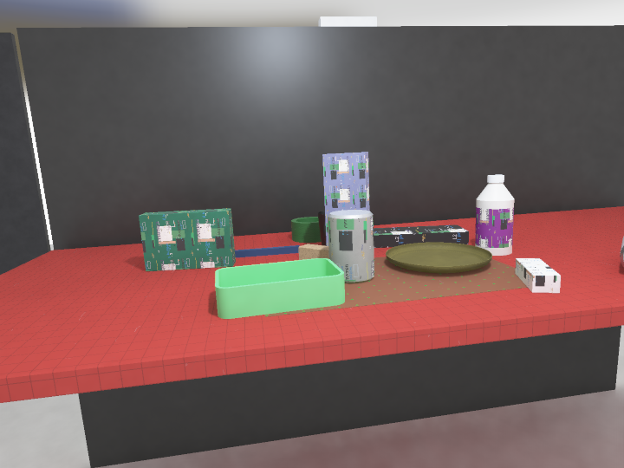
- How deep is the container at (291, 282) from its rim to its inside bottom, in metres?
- about 0.037 m
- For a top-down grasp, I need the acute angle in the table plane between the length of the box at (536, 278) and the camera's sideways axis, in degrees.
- about 78 deg
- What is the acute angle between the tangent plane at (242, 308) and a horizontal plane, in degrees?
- about 90 deg
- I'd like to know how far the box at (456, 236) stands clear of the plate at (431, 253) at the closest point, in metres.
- about 0.055 m
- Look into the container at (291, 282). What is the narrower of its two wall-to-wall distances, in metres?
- about 0.097 m
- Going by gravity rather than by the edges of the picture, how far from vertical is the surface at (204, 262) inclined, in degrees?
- about 0 deg
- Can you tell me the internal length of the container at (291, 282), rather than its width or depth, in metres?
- about 0.167 m
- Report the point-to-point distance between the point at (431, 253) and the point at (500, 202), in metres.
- about 0.157 m
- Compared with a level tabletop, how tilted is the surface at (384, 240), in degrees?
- about 90 deg
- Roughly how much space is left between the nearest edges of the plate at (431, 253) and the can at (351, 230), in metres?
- about 0.043 m
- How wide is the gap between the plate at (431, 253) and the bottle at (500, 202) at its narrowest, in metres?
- about 0.025 m
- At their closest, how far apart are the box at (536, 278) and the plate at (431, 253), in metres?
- about 0.040 m
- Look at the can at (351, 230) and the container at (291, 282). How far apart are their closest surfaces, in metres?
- about 0.012 m
